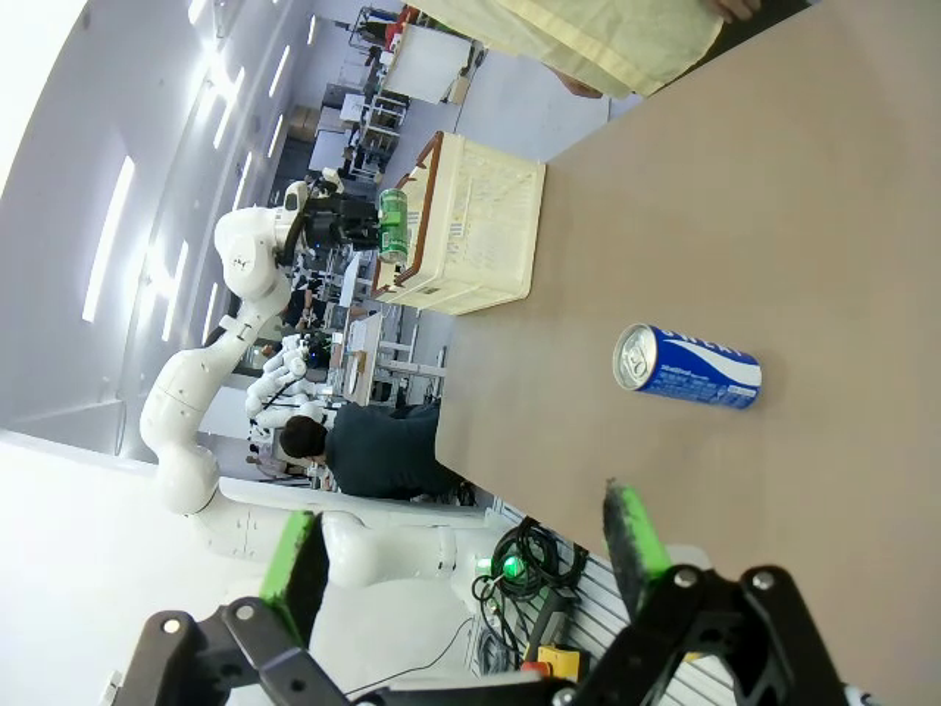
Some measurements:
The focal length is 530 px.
Operator: Could you tell me whether the blue can would fit into a gap 3cm wide?
(A) Yes
(B) No
Robot: B
Operator: From the camera, how far is the blue can?
(A) 17.7cm
(B) 38.8cm
Robot: B
